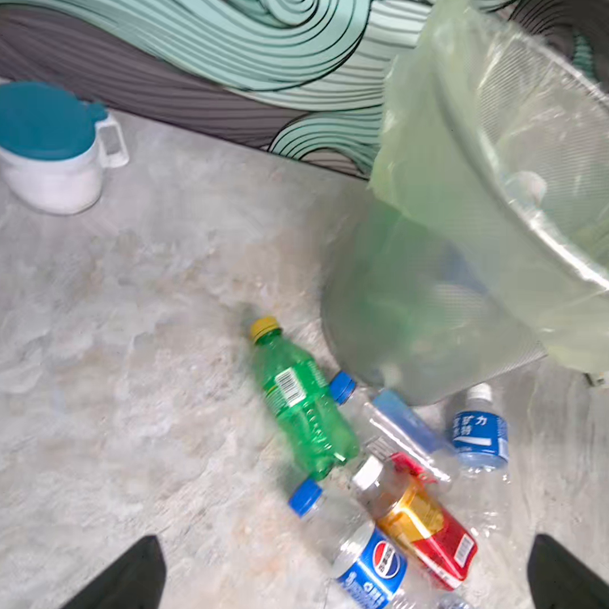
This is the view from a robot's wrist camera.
Q: In 'from the camera, the blue cap at x=34, y=119 is on the ___ of the green bottle at x=292, y=382', which option is incorrect, right or left?
A: right
Q: From the camera's view, does putting your hand on the left side of the green bottle at x=292, y=382 and pushing move the green bottle at x=292, y=382 toward the blue cap at x=34, y=119?
A: no
